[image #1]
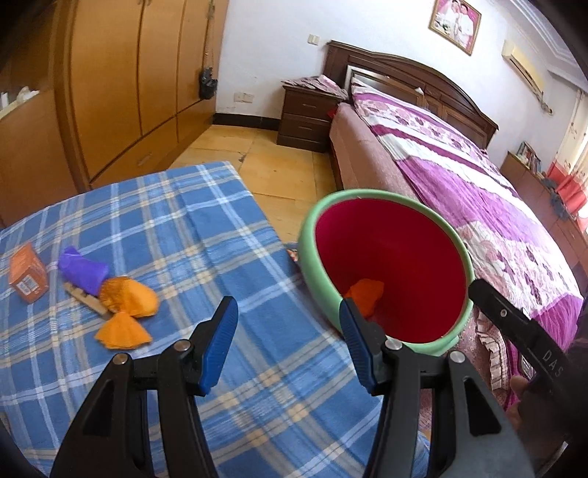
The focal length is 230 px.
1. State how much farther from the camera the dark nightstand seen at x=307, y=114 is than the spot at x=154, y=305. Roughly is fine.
approx. 1378 mm
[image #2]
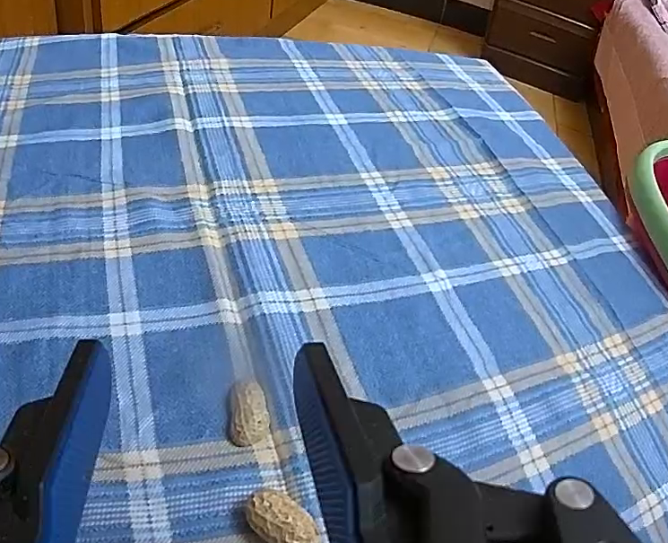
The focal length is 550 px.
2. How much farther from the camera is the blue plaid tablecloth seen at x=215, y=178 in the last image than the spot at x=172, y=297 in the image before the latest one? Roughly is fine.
113 mm
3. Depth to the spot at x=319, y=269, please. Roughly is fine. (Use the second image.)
approx. 268 mm
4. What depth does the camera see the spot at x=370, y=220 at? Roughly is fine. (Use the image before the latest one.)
approx. 348 mm
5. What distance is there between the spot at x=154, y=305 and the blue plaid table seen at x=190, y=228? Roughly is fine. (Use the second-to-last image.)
approx. 110 mm
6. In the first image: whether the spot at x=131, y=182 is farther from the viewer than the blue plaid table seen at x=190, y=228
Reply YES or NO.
YES
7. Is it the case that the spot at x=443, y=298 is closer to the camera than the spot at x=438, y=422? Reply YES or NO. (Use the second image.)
NO
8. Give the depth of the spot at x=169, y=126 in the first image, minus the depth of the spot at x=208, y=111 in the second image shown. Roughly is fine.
735 mm
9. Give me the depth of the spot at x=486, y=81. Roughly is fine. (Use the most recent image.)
approx. 472 mm
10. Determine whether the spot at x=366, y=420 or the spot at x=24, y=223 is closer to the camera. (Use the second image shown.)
the spot at x=366, y=420
